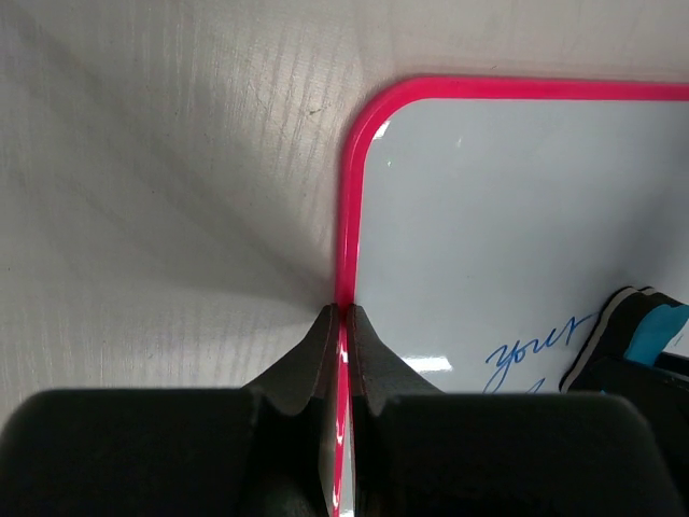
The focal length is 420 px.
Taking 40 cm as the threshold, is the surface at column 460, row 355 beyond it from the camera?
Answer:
no
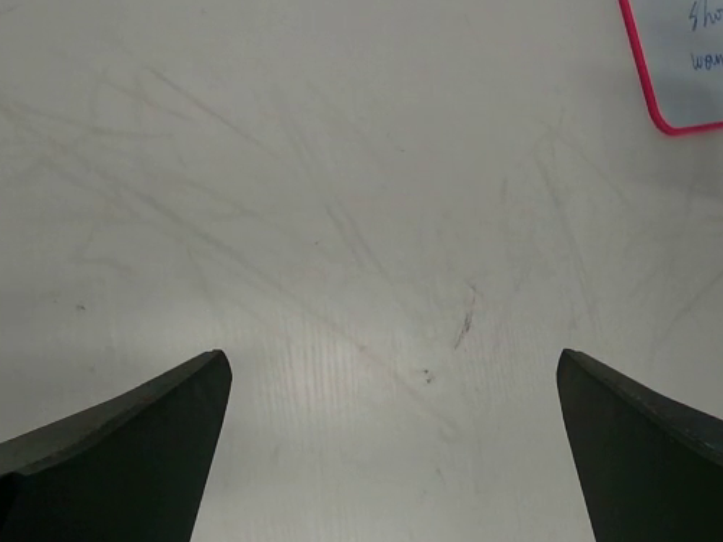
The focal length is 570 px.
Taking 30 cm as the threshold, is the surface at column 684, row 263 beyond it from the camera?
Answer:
yes
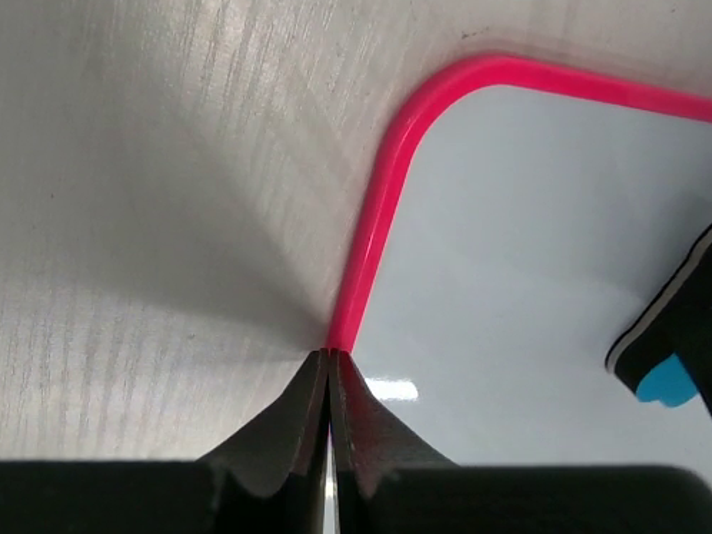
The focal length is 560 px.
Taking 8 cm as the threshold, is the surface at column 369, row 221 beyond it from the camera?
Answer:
yes
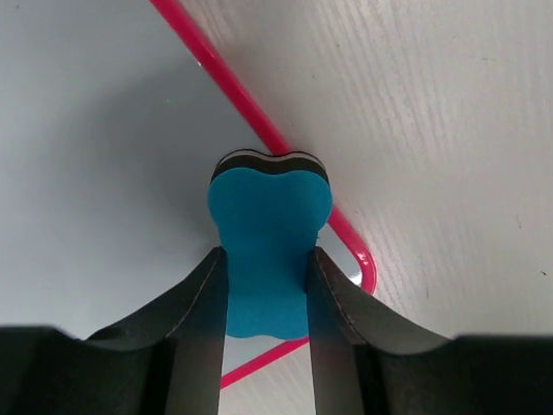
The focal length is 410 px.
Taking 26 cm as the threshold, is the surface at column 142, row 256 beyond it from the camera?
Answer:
no
